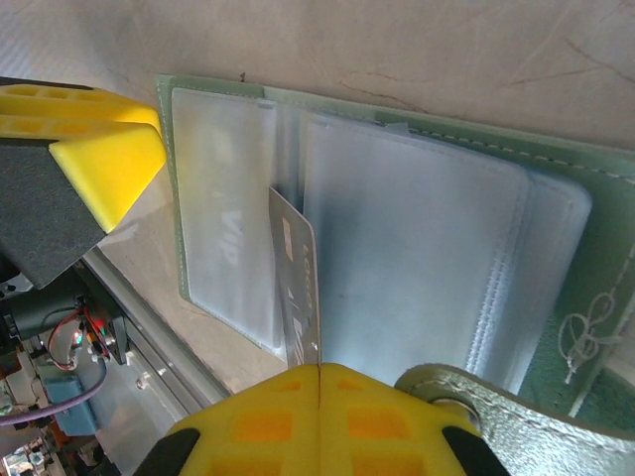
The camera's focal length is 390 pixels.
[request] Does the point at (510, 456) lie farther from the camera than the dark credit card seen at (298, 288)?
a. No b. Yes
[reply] a.
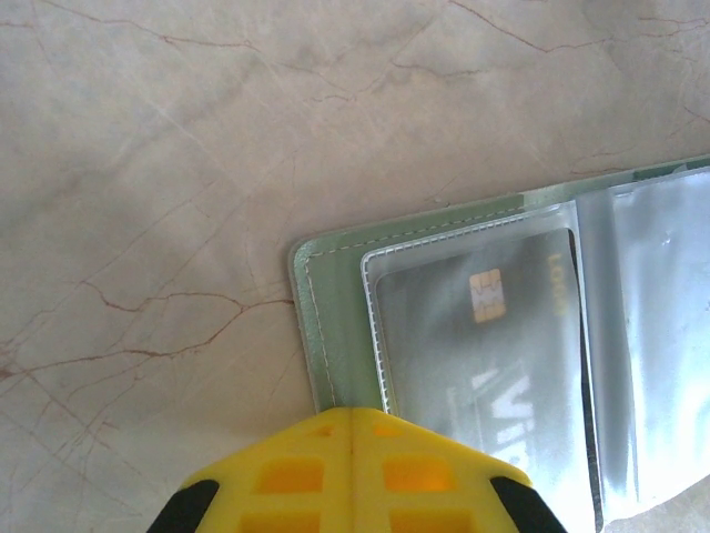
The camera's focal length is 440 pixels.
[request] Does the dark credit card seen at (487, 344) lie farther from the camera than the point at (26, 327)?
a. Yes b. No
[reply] a.
